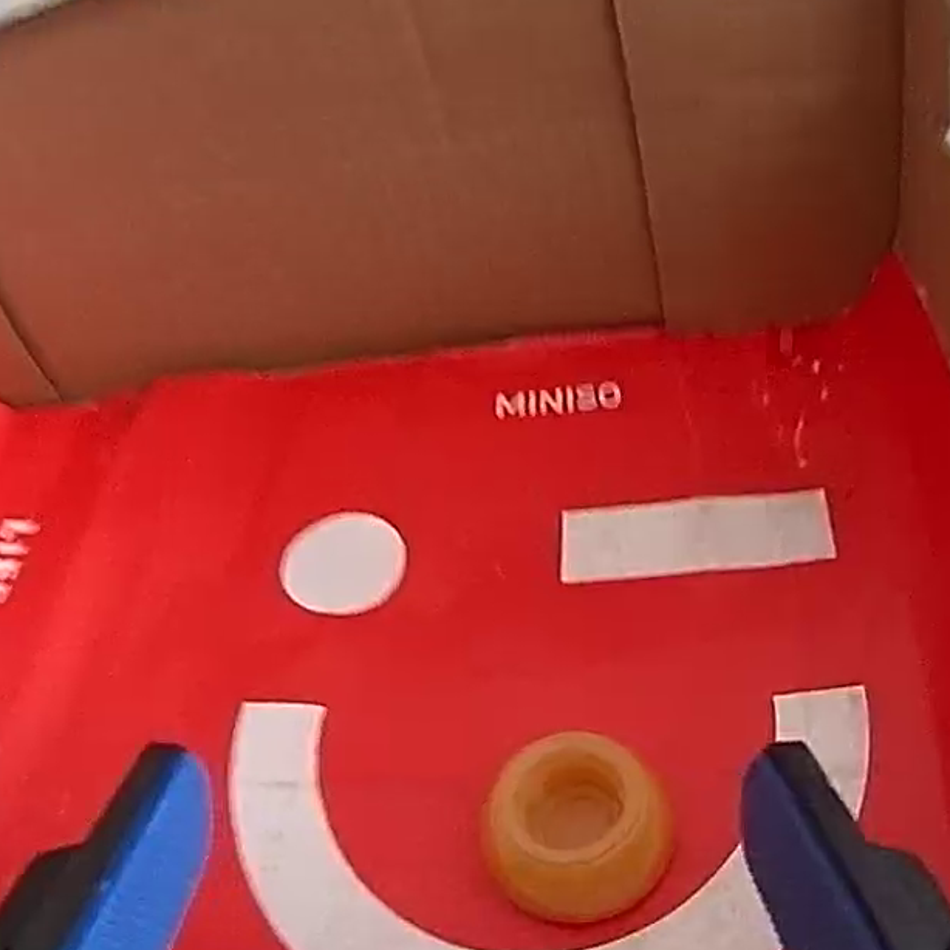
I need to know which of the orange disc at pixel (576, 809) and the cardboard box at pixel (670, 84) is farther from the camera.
The cardboard box
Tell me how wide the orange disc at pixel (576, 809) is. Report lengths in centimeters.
About 3.4 cm
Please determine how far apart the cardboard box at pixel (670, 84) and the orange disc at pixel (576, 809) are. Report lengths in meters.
About 0.167 m
